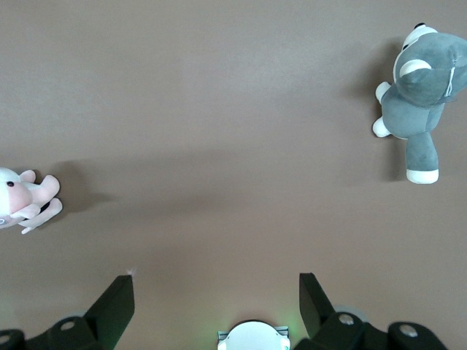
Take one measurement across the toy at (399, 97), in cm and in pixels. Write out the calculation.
Actual size ≈ 12.3 cm
Edge pixels: (376, 90), (442, 110)
Size in the image = √((442 − 376)² + (110 − 90)²) = 69 px
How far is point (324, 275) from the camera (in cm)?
68.6
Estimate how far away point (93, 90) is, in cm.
59.1
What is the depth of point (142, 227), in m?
0.66
